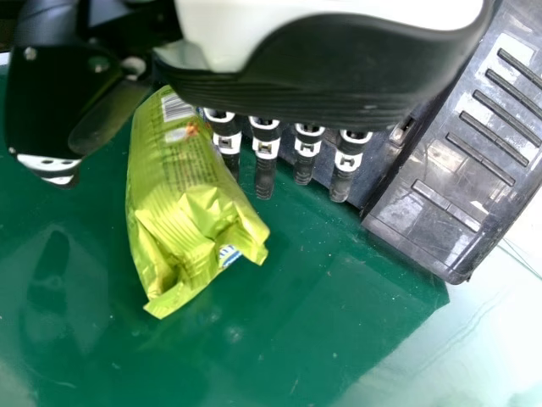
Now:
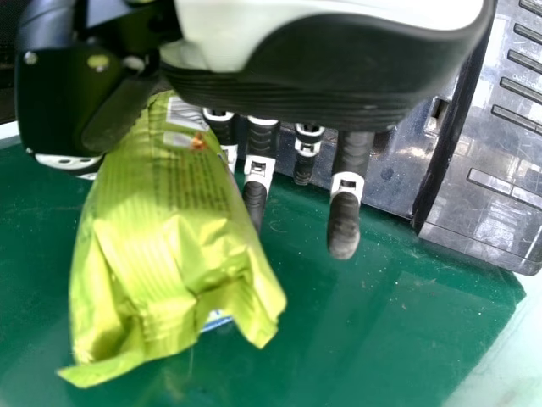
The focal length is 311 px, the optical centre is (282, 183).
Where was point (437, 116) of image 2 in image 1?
[405, 129]
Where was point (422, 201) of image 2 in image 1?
[373, 197]
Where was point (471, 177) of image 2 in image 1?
[415, 187]
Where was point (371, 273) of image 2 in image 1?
[311, 242]
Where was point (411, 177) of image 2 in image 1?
[368, 175]
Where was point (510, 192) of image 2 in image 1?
[446, 208]
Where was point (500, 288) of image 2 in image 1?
[422, 287]
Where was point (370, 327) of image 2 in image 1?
[296, 279]
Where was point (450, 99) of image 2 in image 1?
[417, 118]
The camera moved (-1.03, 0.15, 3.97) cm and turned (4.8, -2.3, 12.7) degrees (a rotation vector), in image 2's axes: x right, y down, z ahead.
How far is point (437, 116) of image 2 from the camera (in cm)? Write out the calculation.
In image 1: (405, 129)
Lens distortion: too large to triangulate
Depth: about 19.3 cm
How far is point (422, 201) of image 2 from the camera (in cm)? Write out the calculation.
In image 1: (373, 197)
Lens distortion: too large to triangulate
Depth: about 19.5 cm
